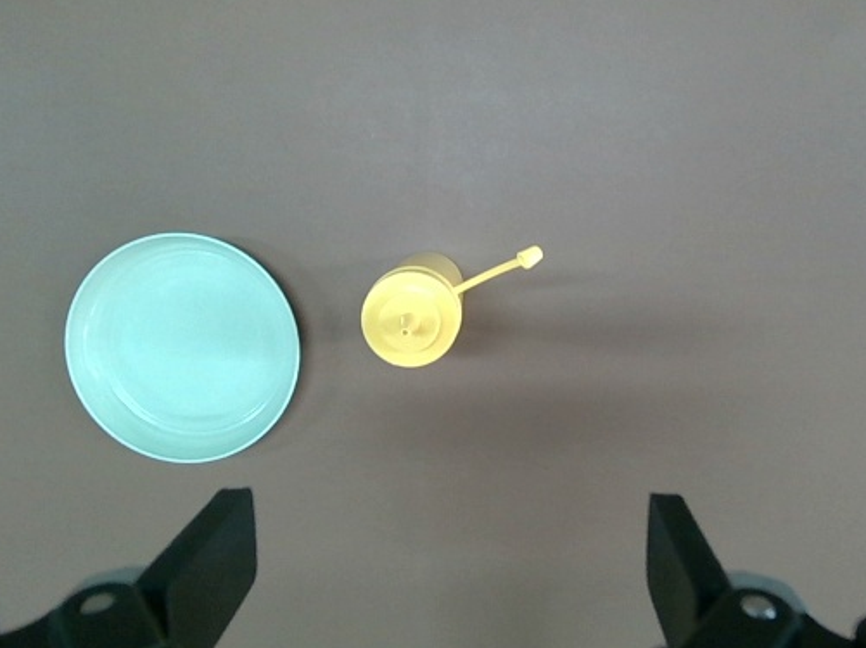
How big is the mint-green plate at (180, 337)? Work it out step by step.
Physical size ≈ 19.7 cm
Edge pixels: (66, 348), (299, 348)
Size in the image = 299 − 66 = 233 px
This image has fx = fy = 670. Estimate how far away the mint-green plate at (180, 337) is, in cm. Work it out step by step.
Depth = focal length × physical size ÷ size in the image = 670 × 19.7 ÷ 233 = 56.6 cm
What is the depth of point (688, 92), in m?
0.569
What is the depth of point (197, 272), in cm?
57.2
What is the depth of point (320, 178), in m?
0.574
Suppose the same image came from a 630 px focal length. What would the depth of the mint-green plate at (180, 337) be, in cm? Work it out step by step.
Depth = focal length × physical size ÷ size in the image = 630 × 19.7 ÷ 233 = 53.3 cm
